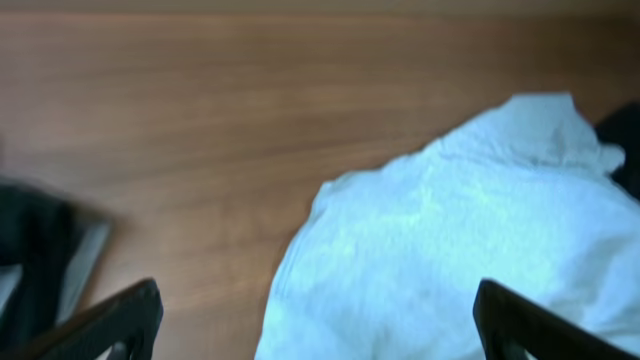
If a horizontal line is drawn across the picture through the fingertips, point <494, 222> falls above it.
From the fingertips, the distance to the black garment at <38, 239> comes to 0.255 m.
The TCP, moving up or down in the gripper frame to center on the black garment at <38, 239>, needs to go 0.073 m down.
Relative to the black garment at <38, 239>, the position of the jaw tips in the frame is lower.
